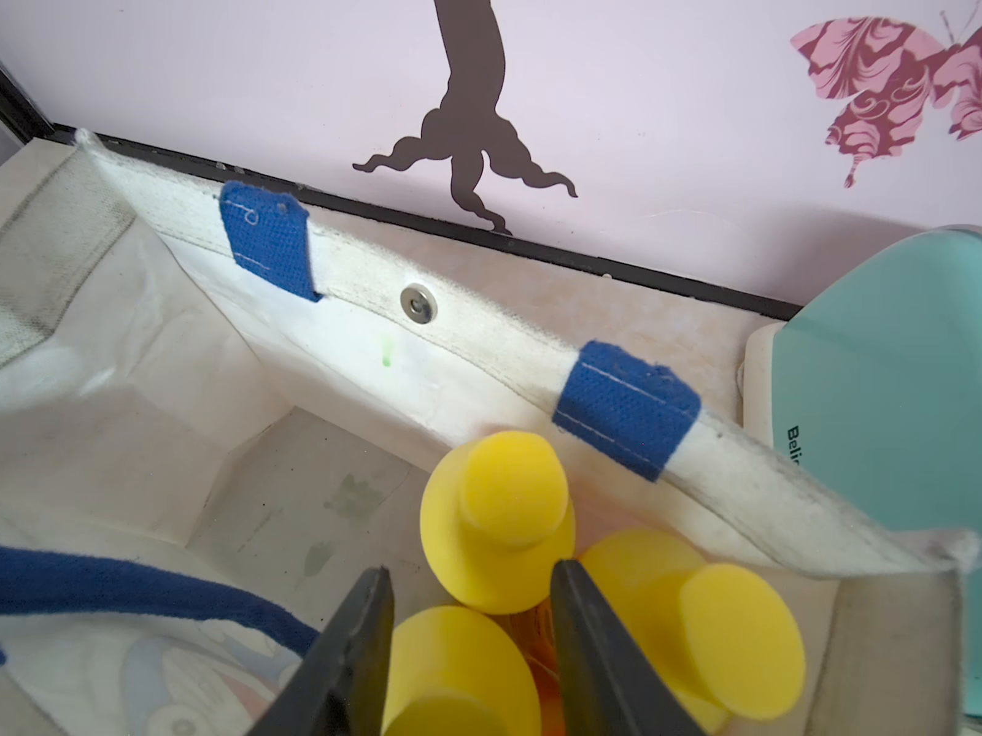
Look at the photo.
1. In a depth visualization where nearer surfaces are drawn brighter, which would appear darker, the smooth yellow cap at 497,525 or the small shiny metal snap at 420,305?
The small shiny metal snap.
2. If the photo were read like a map with north at the top, which of the small shiny metal snap at 420,305 or the smooth yellow cap at 497,525 would be further north?
The small shiny metal snap.
3. If this were one lens of a stereo pair, which would show the larger disparity between left and right images: the smooth yellow cap at 497,525 or the small shiny metal snap at 420,305?
The smooth yellow cap.
